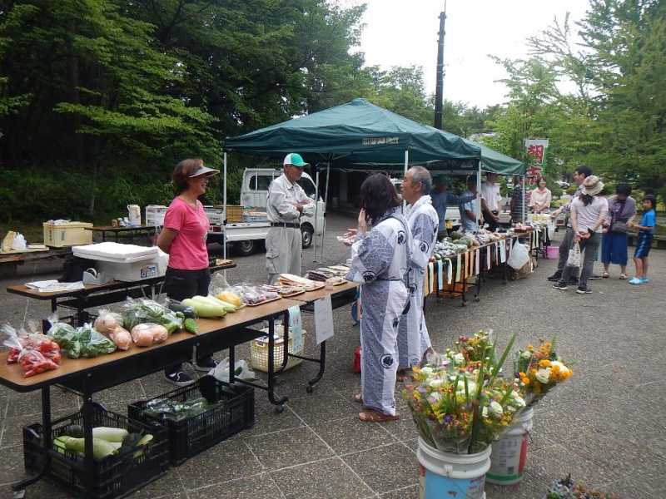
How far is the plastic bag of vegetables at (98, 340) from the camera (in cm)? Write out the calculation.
Edge pixels: (80, 345), (115, 345)
Real span ≈ 17.5 cm
Span in the image = 115 − 80 = 35 px
Focal length ≈ 510 px
Distance from the camera = focal length × real span / span in the image = 510 × 17.5 / 35 = 255.0 cm
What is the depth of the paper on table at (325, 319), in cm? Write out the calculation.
Edge pixels: (321, 298), (325, 341)
Real span ≈ 33.6 cm
Span in the image = √((325 − 321)² + (341 − 298)²) = 43 px
Distance from the camera = focal length × real span / span in the image = 510 × 33.6 / 43 = 398.5 cm
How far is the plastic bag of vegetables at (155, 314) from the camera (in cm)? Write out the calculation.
Edge pixels: (120, 312), (183, 319)
Real span ≈ 35.2 cm
Span in the image = √((183 − 120)² + (319 − 312)²) = 63 px
Distance from the camera = focal length × real span / span in the image = 510 × 35.2 / 63 = 285.0 cm
